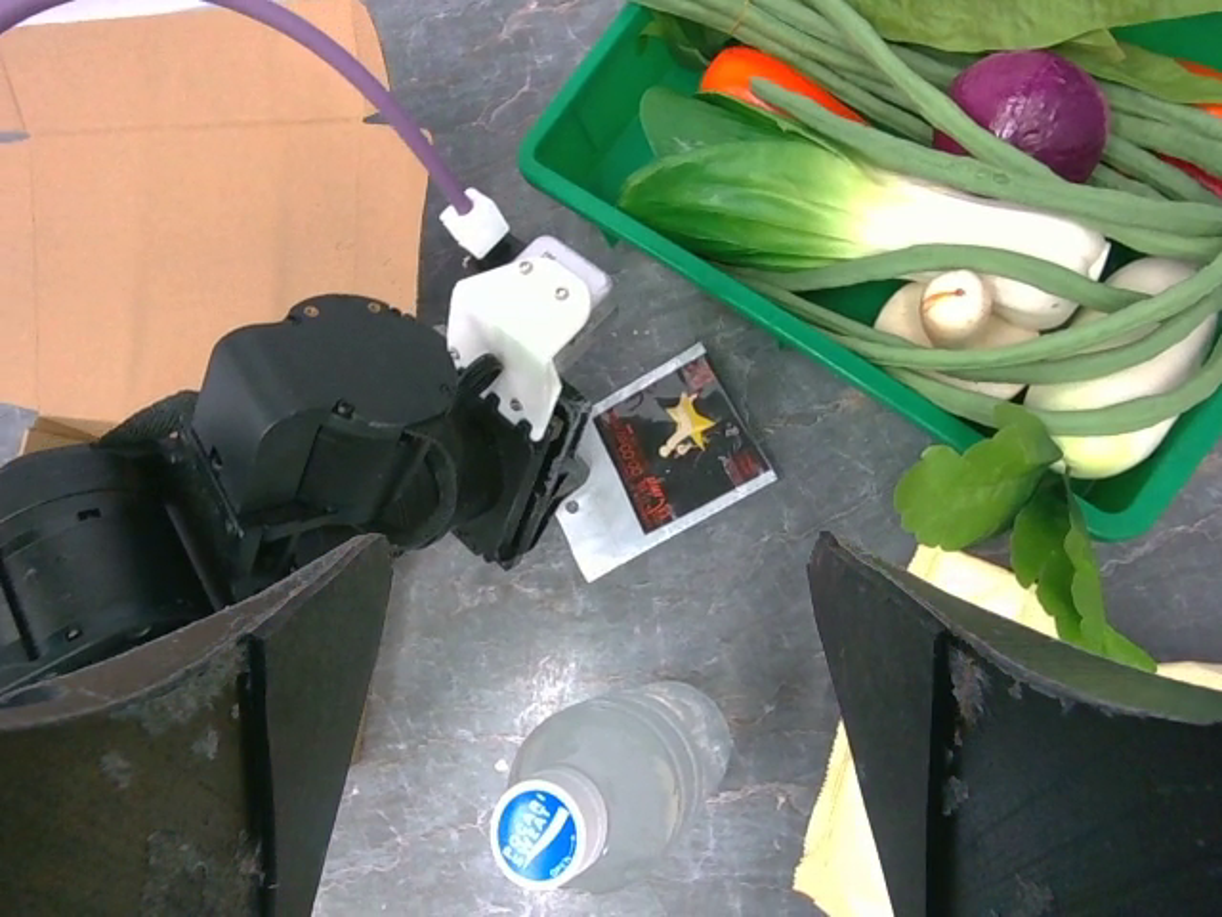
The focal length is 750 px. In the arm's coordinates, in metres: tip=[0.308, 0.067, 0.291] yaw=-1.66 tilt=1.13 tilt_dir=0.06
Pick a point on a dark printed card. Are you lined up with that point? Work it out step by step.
Dark printed card: pixel (680, 447)
Where the gripper would land, going straight down: (747, 602)
Gap right in the image ≈ -0.033 m
Gap up in the image ≈ 0.088 m
Image right, in the arm's axes = (cos(yaw), sin(yaw)) = (cos(-1.66), sin(-1.66)) = (-0.089, -0.996)
Image up, in the arm's axes = (-sin(yaw), cos(yaw)) = (0.996, -0.089)
Move = gap right × image right + gap up × image up = -0.033 × (-0.089, -0.996) + 0.088 × (0.996, -0.089) = (0.091, 0.025) m
New position = tip + move = (0.308, 0.067) + (0.091, 0.025) = (0.399, 0.092) m
Length of the move = √(0.091² + 0.025²) = 0.094 m
Lined up (within 0.02 m)? 0.094 ≥ 0.02, so no
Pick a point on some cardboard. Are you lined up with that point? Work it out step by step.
Cardboard: pixel (197, 176)
Where the gripper would land, going straight down: (747, 602)
Gap right in the image ≈ -0.303 m
Gap up in the image ≈ 0.253 m
Image right, in the arm's axes = (cos(yaw), sin(yaw)) = (cos(-1.66), sin(-1.66)) = (-0.089, -0.996)
Image up, in the arm's axes = (-sin(yaw), cos(yaw)) = (0.996, -0.089)
Move = gap right × image right + gap up × image up = -0.303 × (-0.089, -0.996) + 0.253 × (0.996, -0.089) = (0.279, 0.279) m
New position = tip + move = (0.308, 0.067) + (0.279, 0.279) = (0.587, 0.346) m
Length of the move = √(0.279² + 0.279²) = 0.395 m
Lined up (within 0.02 m)? 0.395 ≥ 0.02, so no
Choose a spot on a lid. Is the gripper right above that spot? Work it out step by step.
Lid: pixel (548, 820)
Where the gripper would land, going straight down: (747, 602)
Gap right in the image ≈ -0.037 m
Gap up in the image ≈ -0.069 m
Image right, in the arm's axes = (cos(yaw), sin(yaw)) = (cos(-1.66), sin(-1.66)) = (-0.089, -0.996)
Image up, in the arm's axes = (-sin(yaw), cos(yaw)) = (0.996, -0.089)
Move = gap right × image right + gap up × image up = -0.037 × (-0.089, -0.996) + (-0.069) × (0.996, -0.089) = (-0.065, 0.043) m
New position = tip + move = (0.308, 0.067) + (-0.065, 0.043) = (0.243, 0.110) m
Length of the move = √((-0.065)² + 0.043²) = 0.078 m
Lined up (within 0.02 m)? 0.078 ≥ 0.02, so no
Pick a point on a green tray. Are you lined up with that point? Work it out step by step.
Green tray: pixel (583, 148)
Where the gripper would land, going straight down: (747, 602)
Gap right in the image ≈ -0.082 m
Gap up in the image ≈ 0.275 m
Image right, in the arm's axes = (cos(yaw), sin(yaw)) = (cos(-1.66), sin(-1.66)) = (-0.089, -0.996)
Image up, in the arm's axes = (-sin(yaw), cos(yaw)) = (0.996, -0.089)
Move = gap right × image right + gap up × image up = -0.082 × (-0.089, -0.996) + 0.275 × (0.996, -0.089) = (0.281, 0.057) m
New position = tip + move = (0.308, 0.067) + (0.281, 0.057) = (0.589, 0.124) m
Length of the move = √(0.281² + 0.057²) = 0.287 m
Lined up (within 0.02 m)? 0.287 ≥ 0.02, so no
